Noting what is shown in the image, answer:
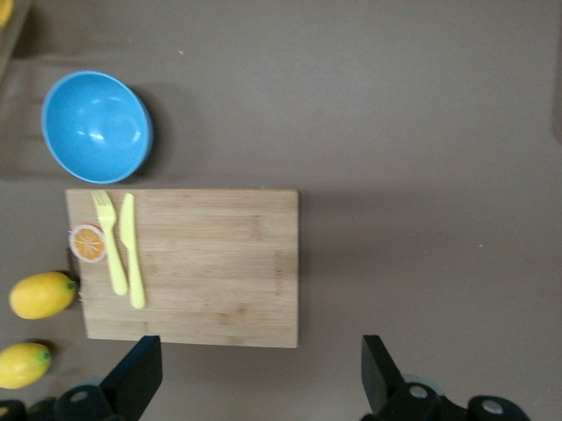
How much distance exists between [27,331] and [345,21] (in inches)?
26.31

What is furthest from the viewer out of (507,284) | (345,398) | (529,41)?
(345,398)

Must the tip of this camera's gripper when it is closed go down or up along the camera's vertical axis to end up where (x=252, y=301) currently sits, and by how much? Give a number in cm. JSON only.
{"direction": "down", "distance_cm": 6.4}

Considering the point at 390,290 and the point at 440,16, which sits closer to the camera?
the point at 440,16

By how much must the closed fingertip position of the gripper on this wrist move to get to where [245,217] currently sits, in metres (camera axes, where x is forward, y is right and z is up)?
(0.304, -0.042, 0.057)

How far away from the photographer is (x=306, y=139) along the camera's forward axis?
1.486 feet

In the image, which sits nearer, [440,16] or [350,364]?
[440,16]

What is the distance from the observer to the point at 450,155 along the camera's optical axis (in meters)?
0.444

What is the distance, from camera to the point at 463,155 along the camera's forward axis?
443 mm

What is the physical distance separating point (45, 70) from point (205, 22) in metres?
0.233

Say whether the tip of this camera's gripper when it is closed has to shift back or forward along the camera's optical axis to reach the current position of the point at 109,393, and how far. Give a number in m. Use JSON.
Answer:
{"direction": "back", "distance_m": 0.053}

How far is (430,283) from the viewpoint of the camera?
1.584 ft

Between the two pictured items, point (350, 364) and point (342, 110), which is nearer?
point (342, 110)

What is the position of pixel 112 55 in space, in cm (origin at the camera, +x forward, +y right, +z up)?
(44.8, -22.7, 21.1)

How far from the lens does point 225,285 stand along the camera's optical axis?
49.2 cm

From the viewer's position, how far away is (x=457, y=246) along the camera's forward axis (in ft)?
1.538

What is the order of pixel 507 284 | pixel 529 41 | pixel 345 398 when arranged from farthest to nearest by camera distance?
pixel 345 398 > pixel 507 284 > pixel 529 41

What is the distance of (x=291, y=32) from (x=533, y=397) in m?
0.630

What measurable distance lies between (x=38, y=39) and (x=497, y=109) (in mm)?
608

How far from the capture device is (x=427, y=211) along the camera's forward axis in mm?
461

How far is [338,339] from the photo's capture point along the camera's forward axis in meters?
0.512

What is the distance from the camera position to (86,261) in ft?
1.629

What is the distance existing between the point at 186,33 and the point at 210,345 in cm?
44.8

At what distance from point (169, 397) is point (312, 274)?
0.322 metres

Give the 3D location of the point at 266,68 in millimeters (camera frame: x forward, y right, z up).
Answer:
(438, -22, 188)

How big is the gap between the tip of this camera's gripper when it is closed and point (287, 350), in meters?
0.387

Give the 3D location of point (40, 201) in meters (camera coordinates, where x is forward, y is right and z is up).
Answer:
(0.501, -0.361, 0.019)
